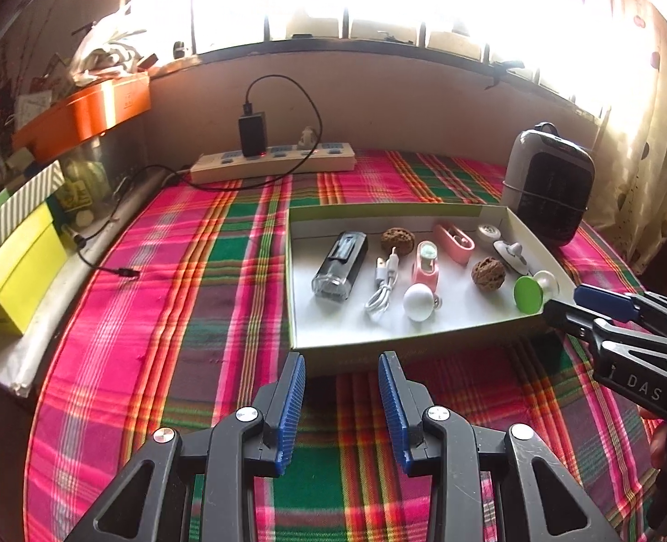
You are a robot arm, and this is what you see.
I want to know how far the spot at pixel column 194, row 348 is from the spot at pixel column 312, row 411. In cm, please. Roughly is fine. -> 10 centimetres or so.
In this picture, how far from the camera is the spot at pixel column 194, row 348? In cm, please. Roughly is fine. -> I'd estimate 18 centimetres.
Of the spot at pixel column 184, row 131 and the spot at pixel column 312, row 411, which has the smaller depth? -> the spot at pixel column 312, row 411
Which lies at a shorter distance from the camera: the spot at pixel column 525, row 97 or the spot at pixel column 522, row 442? -> Looks like the spot at pixel column 522, row 442.
Please report the distance between the lens and the spot at pixel column 382, row 489. In cm, please. Roughly is fine. -> About 11 centimetres from the camera.
What is the distance between the camera and the spot at pixel column 131, row 146? In cm, please. Roughly is fine. -> Close to 38 centimetres.
Based on this photo, what's the distance between the spot at pixel column 522, row 442 and the spot at pixel column 382, row 489? In cm, please. Roughly is fine. -> They're about 9 centimetres apart.
